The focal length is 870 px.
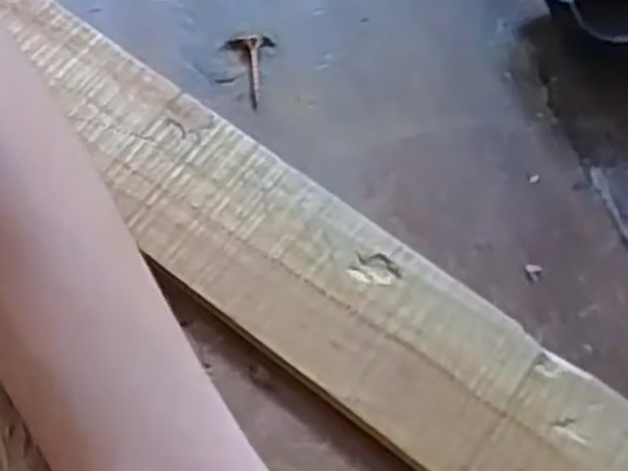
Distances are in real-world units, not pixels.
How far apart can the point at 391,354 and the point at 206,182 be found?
0.09 m

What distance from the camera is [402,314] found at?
12.57 inches

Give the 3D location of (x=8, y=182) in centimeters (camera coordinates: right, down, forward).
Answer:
(-9.2, -1.6, 25.2)

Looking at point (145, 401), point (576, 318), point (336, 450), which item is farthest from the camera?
point (576, 318)

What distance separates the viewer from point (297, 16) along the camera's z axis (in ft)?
1.21

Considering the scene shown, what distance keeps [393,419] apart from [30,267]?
130 mm

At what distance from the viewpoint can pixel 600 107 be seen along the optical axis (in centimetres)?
38.3

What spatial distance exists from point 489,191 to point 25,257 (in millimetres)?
183

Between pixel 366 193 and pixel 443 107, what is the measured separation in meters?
0.05

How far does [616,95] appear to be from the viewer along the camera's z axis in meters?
0.39

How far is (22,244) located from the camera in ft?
0.81

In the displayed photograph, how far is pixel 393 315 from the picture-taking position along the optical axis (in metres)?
0.32

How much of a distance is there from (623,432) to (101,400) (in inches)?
6.85

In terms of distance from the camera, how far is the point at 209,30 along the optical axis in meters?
0.36

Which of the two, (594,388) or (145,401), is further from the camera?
(594,388)

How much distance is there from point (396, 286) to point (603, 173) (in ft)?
0.33

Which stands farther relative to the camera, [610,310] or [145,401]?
[610,310]

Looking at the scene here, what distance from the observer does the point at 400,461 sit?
304 mm

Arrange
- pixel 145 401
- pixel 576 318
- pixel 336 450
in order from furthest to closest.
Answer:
pixel 576 318 → pixel 336 450 → pixel 145 401

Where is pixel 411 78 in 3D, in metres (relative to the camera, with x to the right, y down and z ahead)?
(0.036, -0.063, 0.367)

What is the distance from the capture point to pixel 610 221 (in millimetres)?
362

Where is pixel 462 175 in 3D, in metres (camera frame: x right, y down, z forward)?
(0.053, -0.023, 0.353)

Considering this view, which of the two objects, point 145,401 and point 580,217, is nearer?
point 145,401
